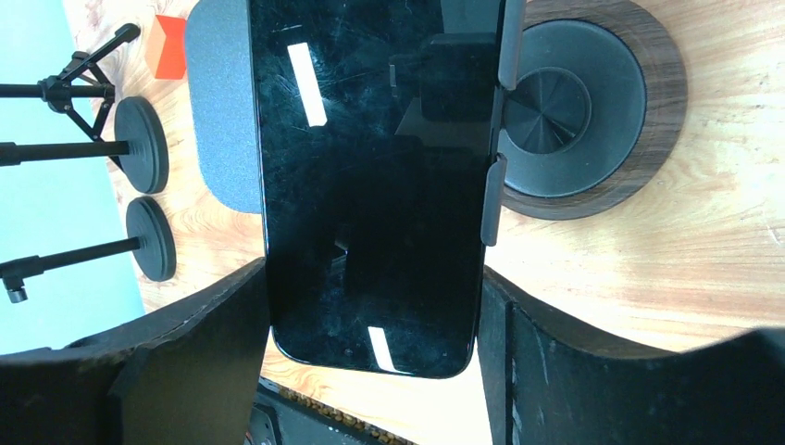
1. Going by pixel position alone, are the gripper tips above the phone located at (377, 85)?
no
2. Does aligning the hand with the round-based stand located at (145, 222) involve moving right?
no
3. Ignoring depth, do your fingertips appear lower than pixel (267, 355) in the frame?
no
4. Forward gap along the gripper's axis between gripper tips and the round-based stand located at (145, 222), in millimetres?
around 225 millimetres
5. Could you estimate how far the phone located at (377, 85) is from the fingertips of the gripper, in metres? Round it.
around 0.07 metres
